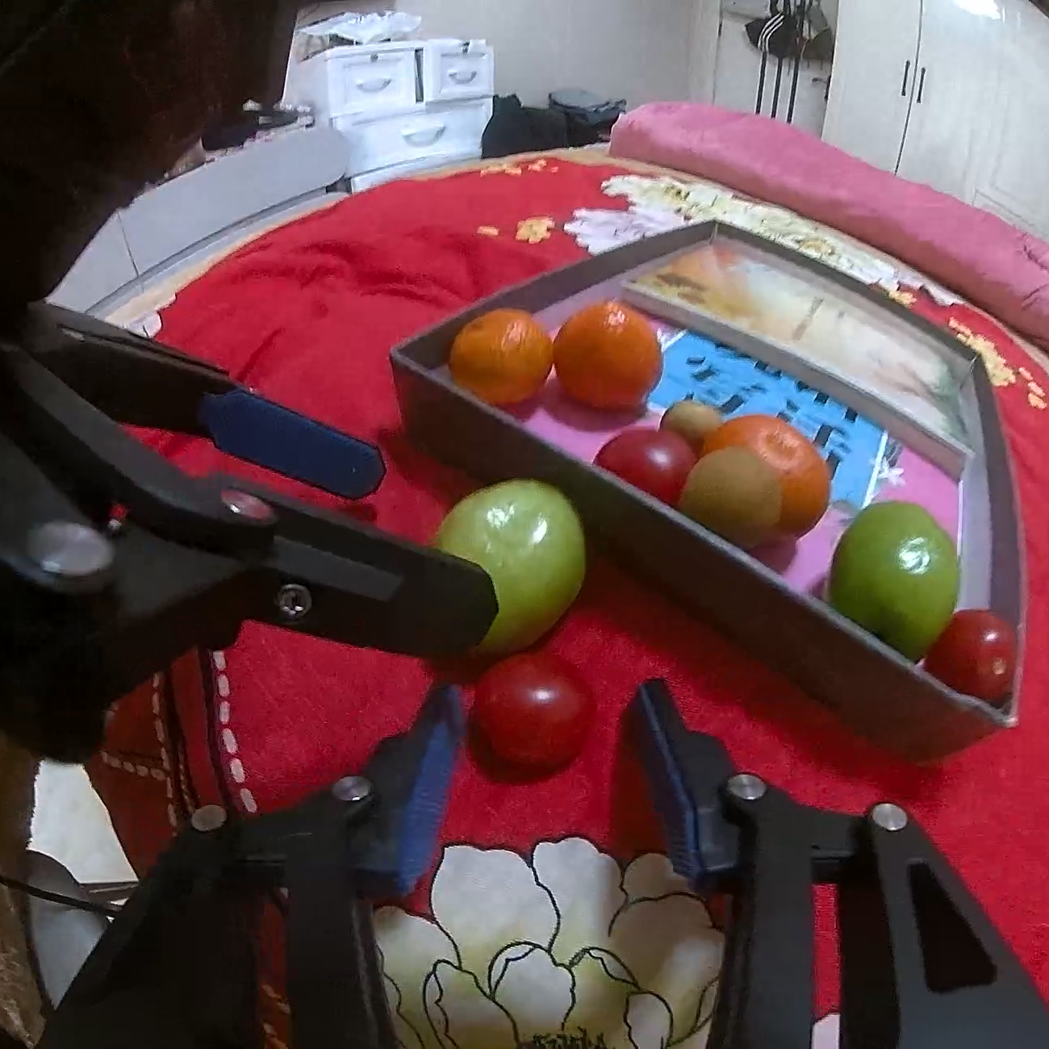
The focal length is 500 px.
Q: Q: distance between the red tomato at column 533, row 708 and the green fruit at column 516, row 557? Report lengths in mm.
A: Around 35 mm, point to point.
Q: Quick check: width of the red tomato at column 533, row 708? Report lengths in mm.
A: 26 mm or so.
